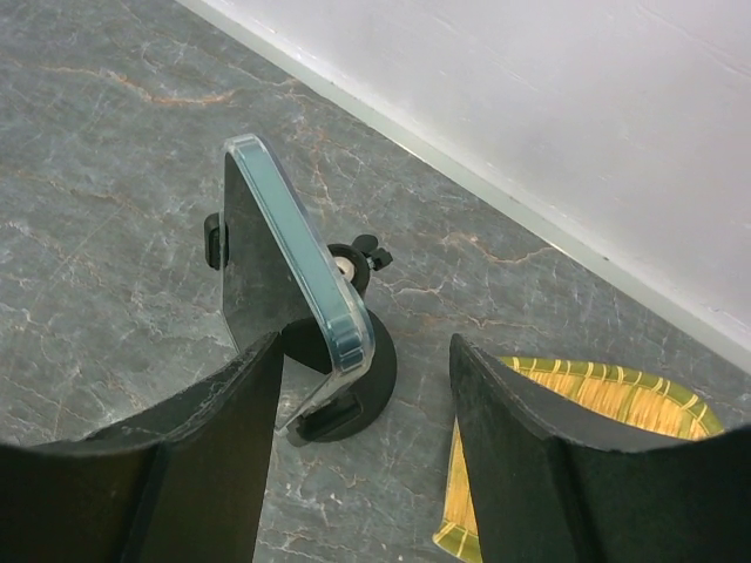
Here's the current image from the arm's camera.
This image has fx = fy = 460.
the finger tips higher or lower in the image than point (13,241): Lower
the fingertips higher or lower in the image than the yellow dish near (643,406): Higher
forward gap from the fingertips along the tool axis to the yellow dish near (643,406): 7 centimetres
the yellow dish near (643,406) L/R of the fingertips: Right
